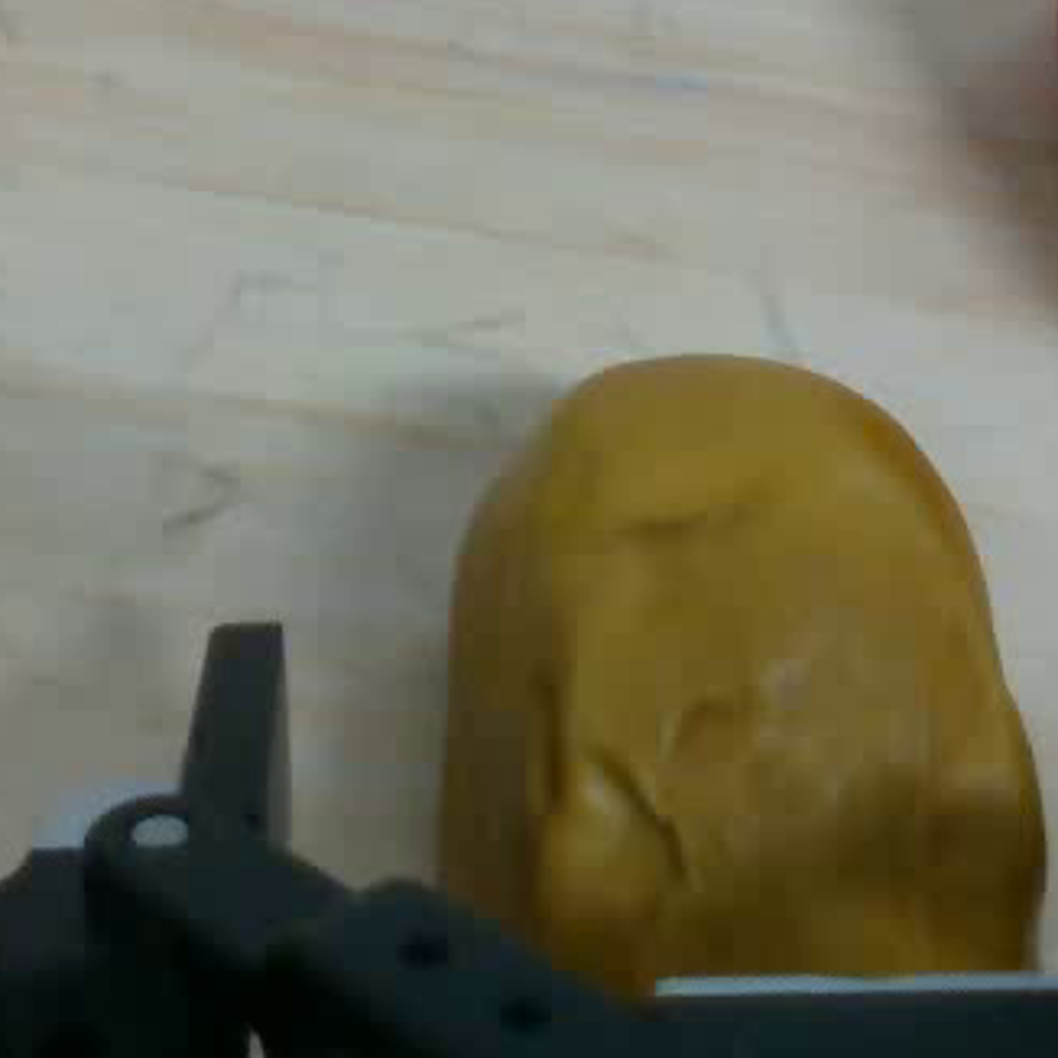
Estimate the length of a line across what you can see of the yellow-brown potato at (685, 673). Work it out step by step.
Real span ≈ 5.1 cm
Endpoints: (450, 689), (997, 653)
Apparent span = sqrt((997 - 450)^2 + (689 - 653)^2) = 548 px
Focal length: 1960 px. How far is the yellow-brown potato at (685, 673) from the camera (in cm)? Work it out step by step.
Depth = focal length * real span / apparent span = 1960 * 5.1 / 548 = 18.2 cm
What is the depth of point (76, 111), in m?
0.224
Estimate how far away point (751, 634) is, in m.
0.168
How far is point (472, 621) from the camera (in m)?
0.192
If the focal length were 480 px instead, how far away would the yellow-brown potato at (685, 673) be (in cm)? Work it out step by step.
Depth = focal length * real span / apparent span = 480 * 5.1 / 548 = 4.5 cm
